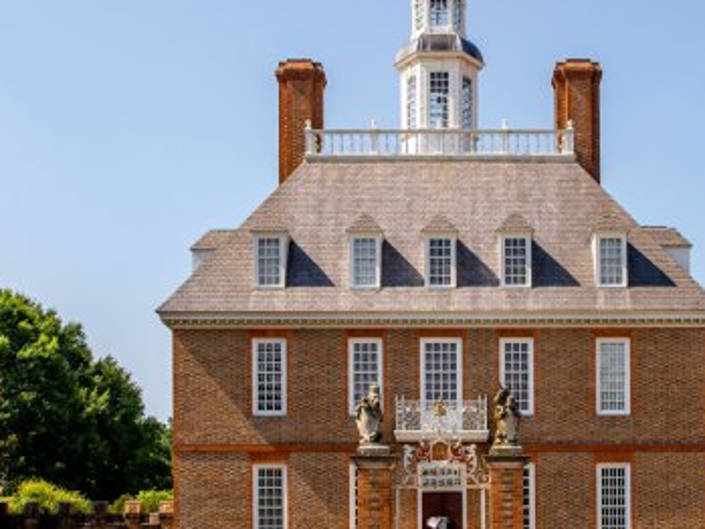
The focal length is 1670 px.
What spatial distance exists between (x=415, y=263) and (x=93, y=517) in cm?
1306

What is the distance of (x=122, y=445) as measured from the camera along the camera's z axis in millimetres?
65884

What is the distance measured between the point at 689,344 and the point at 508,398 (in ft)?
45.5

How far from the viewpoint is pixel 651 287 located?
1535 inches

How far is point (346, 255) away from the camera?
39885 millimetres

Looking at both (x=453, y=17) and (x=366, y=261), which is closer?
(x=366, y=261)

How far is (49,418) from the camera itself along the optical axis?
2442 inches

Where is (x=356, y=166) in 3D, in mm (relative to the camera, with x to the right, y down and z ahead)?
(105, -2479, 42417)

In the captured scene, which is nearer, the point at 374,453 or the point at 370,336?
the point at 374,453

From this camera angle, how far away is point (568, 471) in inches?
1503

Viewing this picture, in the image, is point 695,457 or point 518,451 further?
point 695,457

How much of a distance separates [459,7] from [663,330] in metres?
12.8

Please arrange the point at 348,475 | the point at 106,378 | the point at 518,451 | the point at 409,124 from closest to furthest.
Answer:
the point at 518,451 → the point at 348,475 → the point at 409,124 → the point at 106,378

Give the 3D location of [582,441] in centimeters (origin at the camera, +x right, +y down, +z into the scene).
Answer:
(530, 407, 3827)

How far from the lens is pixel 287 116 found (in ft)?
143

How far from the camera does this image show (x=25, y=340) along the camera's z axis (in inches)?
2459

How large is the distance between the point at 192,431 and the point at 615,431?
973cm

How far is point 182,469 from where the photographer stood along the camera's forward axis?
126ft

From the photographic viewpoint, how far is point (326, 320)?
38.8 m

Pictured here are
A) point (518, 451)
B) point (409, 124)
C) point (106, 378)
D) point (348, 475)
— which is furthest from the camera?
point (106, 378)

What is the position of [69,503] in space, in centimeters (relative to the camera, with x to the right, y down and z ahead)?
(-794, 673, 4737)

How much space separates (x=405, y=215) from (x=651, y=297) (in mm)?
6467

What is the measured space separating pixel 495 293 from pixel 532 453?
12.6 ft
